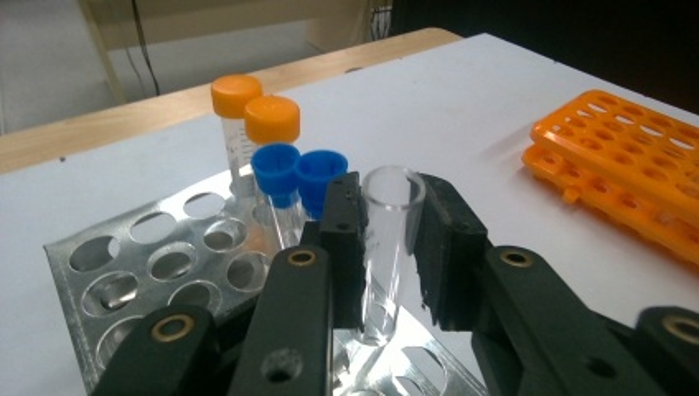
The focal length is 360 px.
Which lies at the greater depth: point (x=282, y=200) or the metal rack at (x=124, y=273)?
The metal rack at (x=124, y=273).
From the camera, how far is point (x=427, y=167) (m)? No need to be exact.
0.32 metres.
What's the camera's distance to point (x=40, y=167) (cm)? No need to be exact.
29 centimetres.
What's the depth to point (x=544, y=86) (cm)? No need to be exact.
45 centimetres.
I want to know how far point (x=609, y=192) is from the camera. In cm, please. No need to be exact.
28 centimetres.
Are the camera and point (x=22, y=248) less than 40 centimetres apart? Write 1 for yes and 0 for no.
1
